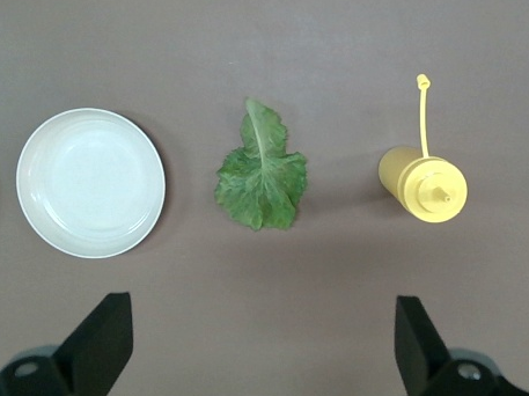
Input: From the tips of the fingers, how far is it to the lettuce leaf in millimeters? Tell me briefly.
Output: The straight-line distance between the gripper tips and the lettuce leaf is 418 mm.
